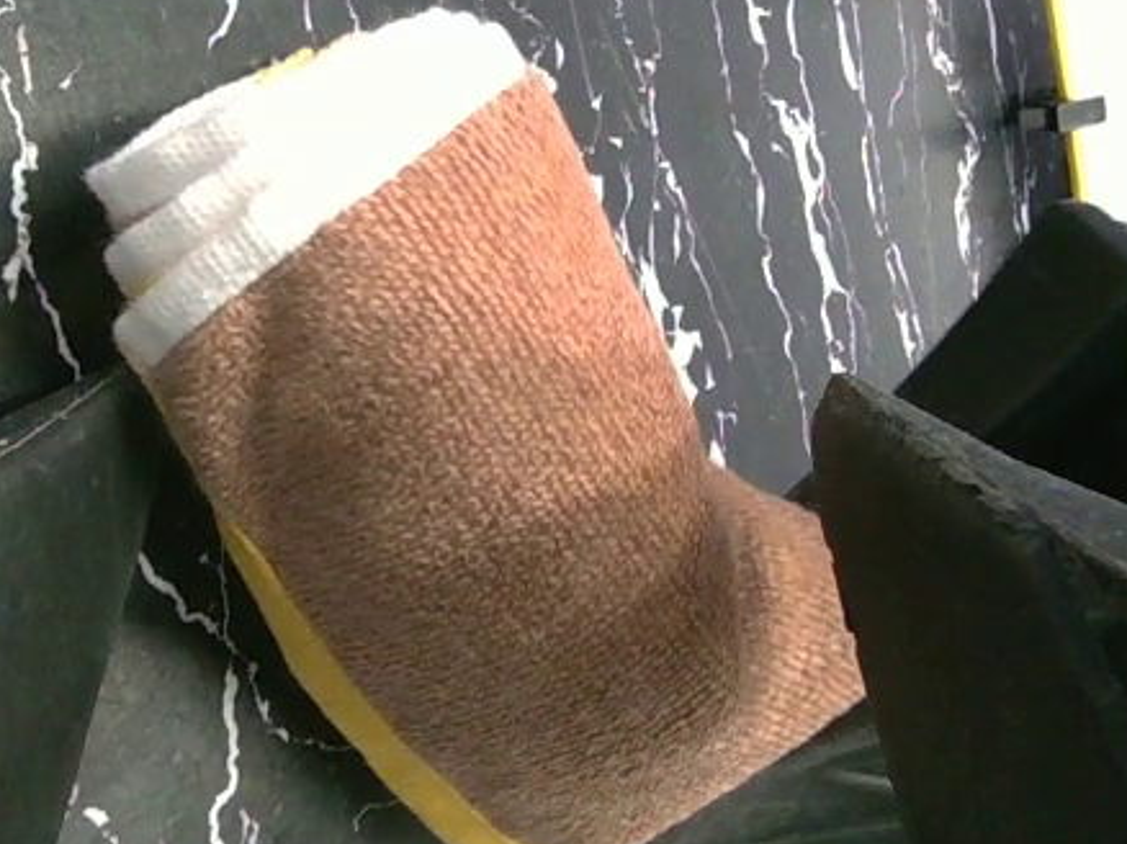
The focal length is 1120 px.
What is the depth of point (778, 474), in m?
0.30
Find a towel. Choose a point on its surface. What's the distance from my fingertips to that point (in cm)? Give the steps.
Where the fingertips would meet: at (477, 406), depth ≈ 14.9 cm
Towel: at (546, 600), depth ≈ 13.4 cm
Forward = object depth - fingertip depth = 13.4 - 14.9 = -1.5 cm
Right of the fingertips ≈ 0.9 cm
Down from the fingertips ≈ 2.2 cm
Distance = √(forward² + right² + down²) = √((-1.5)² + 0.9² + 2.2²) = 2.8 cm
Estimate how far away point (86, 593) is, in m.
0.13
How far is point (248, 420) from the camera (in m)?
0.13
